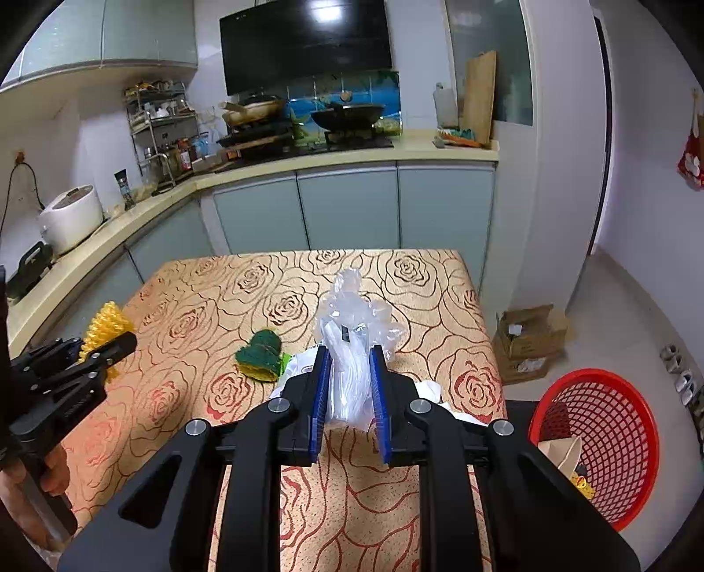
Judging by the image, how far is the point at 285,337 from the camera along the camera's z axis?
1.054ft

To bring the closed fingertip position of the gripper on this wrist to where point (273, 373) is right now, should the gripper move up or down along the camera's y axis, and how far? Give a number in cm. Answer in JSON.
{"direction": "down", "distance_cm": 4.9}

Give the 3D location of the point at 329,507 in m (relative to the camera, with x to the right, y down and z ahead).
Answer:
(-0.016, 0.170, 0.161)

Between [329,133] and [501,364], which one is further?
[329,133]

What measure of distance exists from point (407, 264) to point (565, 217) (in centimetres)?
67.2

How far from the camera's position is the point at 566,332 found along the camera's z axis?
0.757 metres

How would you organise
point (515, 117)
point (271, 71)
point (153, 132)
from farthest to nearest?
point (271, 71), point (153, 132), point (515, 117)

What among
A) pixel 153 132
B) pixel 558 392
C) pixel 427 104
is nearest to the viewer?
pixel 558 392

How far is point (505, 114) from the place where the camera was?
2.218 feet

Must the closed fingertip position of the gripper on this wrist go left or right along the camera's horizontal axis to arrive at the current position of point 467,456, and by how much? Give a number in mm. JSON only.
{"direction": "right", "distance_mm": 33}

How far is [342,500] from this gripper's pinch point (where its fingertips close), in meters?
0.134

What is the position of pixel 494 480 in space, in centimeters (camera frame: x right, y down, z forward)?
(3.8, 5.1, 5.1)

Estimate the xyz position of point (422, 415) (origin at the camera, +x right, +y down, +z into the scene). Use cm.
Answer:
(2.2, 3.8, 7.3)

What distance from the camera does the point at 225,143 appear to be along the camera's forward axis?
3.121 feet

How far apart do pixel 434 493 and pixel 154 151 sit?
4.849 ft

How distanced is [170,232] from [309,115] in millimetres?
938

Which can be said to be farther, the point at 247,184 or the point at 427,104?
the point at 427,104

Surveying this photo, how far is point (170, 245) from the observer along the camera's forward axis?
0.798 metres

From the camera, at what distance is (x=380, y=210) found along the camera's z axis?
0.970 m

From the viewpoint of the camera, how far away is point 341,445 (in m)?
0.206

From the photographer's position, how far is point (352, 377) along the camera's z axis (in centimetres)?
12.5

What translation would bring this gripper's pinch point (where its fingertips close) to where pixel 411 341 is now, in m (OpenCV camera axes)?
(0.068, 0.022, 0.166)

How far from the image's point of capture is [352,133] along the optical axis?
105.4 cm

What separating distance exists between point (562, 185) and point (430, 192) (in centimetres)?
48.3

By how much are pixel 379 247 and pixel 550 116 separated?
79.4 centimetres

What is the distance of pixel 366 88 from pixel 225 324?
135.8 cm

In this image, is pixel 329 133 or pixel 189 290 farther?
pixel 329 133
